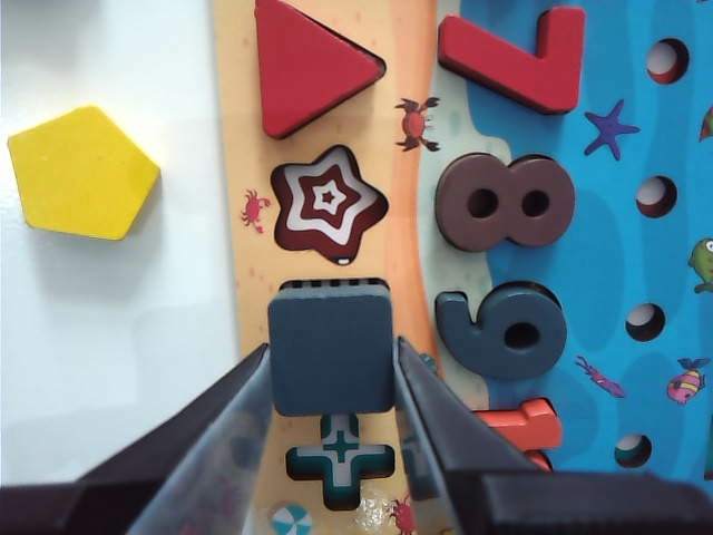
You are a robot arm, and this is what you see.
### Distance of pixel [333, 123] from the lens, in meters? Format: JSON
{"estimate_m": 0.155}

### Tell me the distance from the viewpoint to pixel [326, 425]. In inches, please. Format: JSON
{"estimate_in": 7.0}

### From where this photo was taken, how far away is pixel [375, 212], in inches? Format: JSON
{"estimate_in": 6.4}

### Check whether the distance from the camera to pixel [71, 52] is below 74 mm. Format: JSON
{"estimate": false}

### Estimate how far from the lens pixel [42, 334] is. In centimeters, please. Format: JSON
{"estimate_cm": 15.8}

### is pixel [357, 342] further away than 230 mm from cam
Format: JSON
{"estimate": false}

